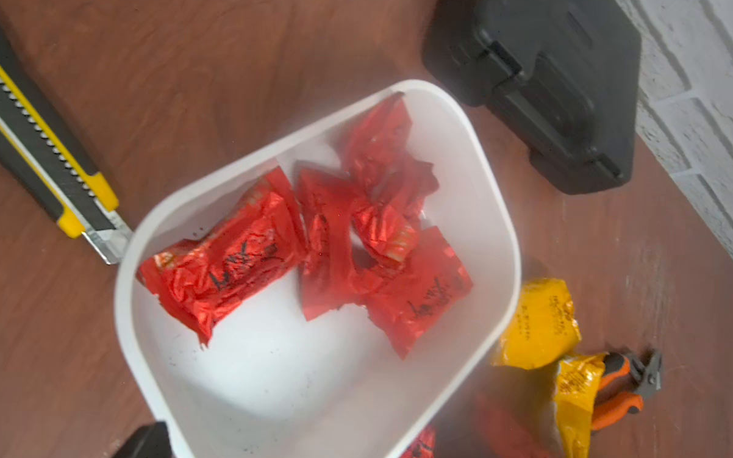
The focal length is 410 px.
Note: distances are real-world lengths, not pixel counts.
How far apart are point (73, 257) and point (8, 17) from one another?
0.400 feet

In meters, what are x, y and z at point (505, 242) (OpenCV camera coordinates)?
(0.095, 0.008, 0.309)

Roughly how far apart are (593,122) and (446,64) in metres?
0.15

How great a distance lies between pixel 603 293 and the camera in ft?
1.68

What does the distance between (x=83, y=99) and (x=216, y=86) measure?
0.08 metres

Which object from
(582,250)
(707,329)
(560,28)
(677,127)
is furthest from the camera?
(707,329)

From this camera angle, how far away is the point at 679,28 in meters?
0.51

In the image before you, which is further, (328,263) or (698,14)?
(698,14)

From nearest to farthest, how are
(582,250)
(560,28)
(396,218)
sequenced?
(396,218)
(560,28)
(582,250)

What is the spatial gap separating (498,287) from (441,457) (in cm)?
22.3

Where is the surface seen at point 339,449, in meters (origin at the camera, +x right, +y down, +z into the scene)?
(-0.018, 0.116, 0.240)

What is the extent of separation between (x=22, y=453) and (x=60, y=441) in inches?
0.61

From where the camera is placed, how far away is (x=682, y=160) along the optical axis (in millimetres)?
666

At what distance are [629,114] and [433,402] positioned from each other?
358 millimetres

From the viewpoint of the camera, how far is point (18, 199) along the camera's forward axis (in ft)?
0.59

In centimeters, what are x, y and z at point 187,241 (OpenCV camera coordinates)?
(-10.1, 0.6, 21.8)

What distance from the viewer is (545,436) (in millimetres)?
357

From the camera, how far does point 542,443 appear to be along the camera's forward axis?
354 millimetres

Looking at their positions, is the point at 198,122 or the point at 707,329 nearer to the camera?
the point at 198,122

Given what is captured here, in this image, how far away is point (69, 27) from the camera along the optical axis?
0.20 meters

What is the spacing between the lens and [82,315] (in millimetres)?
195

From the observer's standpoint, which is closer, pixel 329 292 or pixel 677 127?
pixel 329 292

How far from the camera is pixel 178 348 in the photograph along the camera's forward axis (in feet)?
0.73
